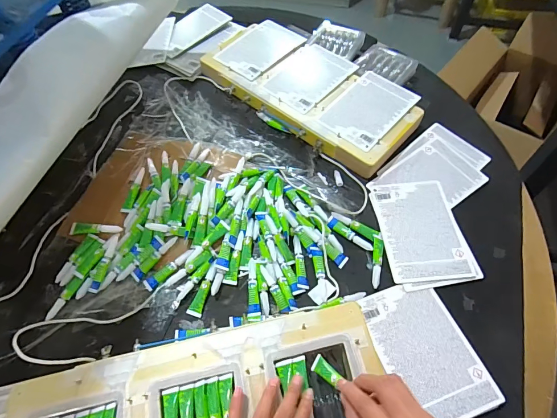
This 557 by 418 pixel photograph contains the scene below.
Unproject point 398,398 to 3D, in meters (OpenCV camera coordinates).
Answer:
(0.111, 0.175, 0.324)

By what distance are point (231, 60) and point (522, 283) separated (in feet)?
2.062

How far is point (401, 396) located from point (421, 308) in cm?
17.1

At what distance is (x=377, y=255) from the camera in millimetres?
513

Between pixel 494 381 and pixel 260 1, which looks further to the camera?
pixel 260 1

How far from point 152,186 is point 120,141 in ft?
0.475

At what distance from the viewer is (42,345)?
0.470m

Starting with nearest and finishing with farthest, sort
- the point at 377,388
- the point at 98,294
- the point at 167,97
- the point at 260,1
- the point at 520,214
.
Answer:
the point at 377,388
the point at 98,294
the point at 520,214
the point at 167,97
the point at 260,1

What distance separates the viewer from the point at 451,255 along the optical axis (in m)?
0.507

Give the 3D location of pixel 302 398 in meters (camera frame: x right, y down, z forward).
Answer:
(0.026, 0.206, 0.382)

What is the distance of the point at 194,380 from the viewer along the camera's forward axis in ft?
1.344

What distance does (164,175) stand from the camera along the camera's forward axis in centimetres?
58.7

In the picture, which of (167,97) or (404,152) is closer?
(404,152)

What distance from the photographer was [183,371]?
0.414 m

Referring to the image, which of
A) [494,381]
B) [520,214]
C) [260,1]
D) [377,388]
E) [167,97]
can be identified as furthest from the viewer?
[260,1]

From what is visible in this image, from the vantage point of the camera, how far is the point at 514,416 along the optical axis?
41.8cm

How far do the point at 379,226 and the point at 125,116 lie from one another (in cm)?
51.5

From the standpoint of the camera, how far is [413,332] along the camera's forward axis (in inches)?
17.96

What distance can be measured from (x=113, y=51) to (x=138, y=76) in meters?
0.207

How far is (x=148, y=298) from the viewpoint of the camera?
1.616ft

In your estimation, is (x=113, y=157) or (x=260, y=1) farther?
(x=260, y=1)

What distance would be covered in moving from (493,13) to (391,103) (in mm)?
1930

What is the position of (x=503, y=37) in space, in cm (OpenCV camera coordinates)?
(128.8, -98.2, 200.5)
